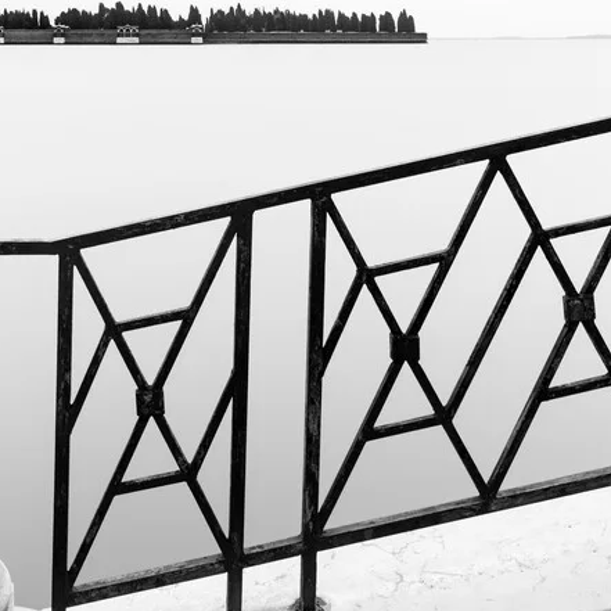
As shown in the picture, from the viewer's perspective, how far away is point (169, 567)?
2.65 m

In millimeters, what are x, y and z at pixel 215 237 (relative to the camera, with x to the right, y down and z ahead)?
(-2481, -1833, 25449)

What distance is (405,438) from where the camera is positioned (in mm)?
14146

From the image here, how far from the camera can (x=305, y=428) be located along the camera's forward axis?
9.07 ft

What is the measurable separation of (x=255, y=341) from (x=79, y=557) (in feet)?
51.1

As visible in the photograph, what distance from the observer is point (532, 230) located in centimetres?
271

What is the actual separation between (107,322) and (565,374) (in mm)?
12689

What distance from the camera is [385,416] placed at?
13.4 meters

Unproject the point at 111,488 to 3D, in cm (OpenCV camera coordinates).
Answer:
(-55, 52, 262)

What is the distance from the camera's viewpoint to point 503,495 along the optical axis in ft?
9.35

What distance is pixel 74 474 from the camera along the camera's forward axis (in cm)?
1165

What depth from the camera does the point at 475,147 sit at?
262 cm

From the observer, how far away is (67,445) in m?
2.59

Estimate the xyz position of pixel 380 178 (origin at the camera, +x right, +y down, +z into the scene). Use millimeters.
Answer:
(192, -342, 2587)
